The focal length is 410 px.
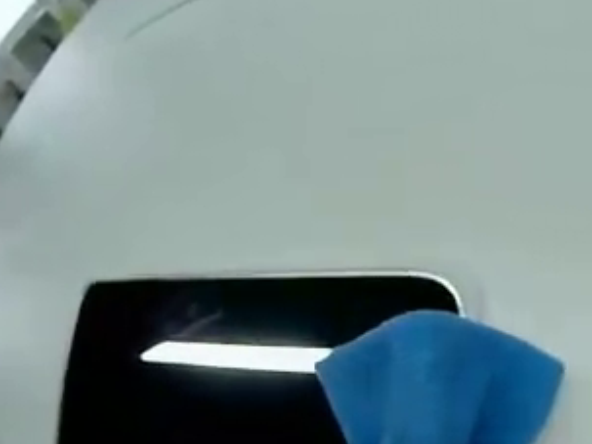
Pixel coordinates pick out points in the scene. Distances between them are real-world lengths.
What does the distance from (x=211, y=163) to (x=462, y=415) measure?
196 millimetres

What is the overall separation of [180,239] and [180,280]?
2.9 cm

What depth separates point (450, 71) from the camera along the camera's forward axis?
0.19m

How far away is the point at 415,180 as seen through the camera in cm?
17.0

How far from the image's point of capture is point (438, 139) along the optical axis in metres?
0.17

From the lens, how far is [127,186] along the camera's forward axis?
0.28m

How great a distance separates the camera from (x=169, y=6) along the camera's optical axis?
47.1cm

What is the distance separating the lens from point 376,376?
10.2 cm

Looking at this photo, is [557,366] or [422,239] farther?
[422,239]

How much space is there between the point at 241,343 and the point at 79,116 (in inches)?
15.45

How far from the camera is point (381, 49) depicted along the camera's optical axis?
0.23m

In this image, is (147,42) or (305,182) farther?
(147,42)

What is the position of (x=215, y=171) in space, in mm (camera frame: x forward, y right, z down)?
(234, -47, -30)

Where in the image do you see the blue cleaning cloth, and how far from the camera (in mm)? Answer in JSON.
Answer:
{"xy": [440, 411], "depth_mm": 87}

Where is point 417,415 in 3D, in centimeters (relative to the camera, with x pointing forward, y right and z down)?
(8.8, 2.8, 4.6)

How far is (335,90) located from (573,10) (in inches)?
5.99

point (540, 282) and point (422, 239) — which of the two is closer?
point (540, 282)

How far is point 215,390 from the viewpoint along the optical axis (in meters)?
0.16

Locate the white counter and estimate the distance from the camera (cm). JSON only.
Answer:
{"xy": [573, 132], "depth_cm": 14.7}
